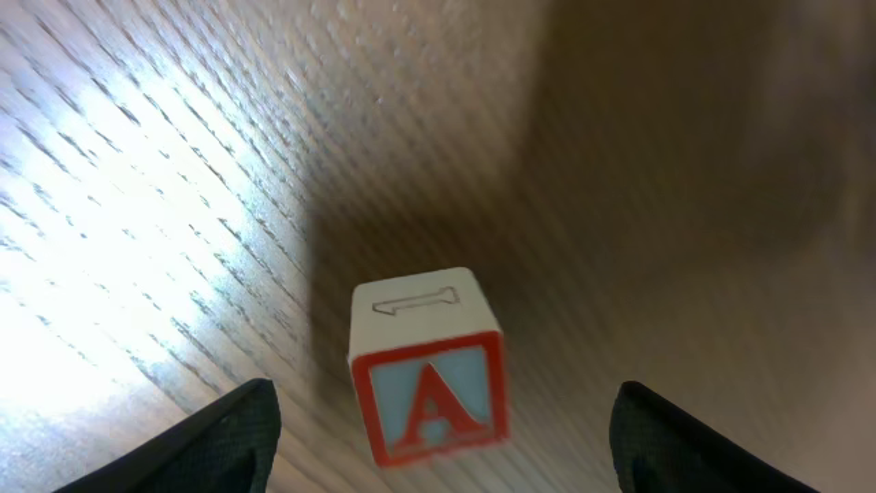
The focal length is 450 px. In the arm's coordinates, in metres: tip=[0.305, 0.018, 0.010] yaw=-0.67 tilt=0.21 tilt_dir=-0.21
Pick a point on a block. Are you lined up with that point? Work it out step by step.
Block: pixel (427, 369)
Spot straight below the gripper: (437, 404)
Offset right in the picture ≈ -0.003 m
Offset up in the picture ≈ 0.013 m
Picture right, in the arm's axes = (cos(yaw), sin(yaw)) = (cos(-0.67), sin(-0.67)) = (0.784, -0.621)
Picture up, in the arm's axes = (-sin(yaw), cos(yaw)) = (0.621, 0.784)
Move = offset right × picture right + offset up × picture up = -0.003 × (0.784, -0.621) + 0.013 × (0.621, 0.784) = (0.006, 0.012) m
New position = tip + move = (0.305, 0.018) + (0.006, 0.012) = (0.311, 0.030) m
Distance to move = √(0.006² + 0.012²) = 0.013 m
Lined up (within 0.02 m)? 0.013 < 0.02, so yes
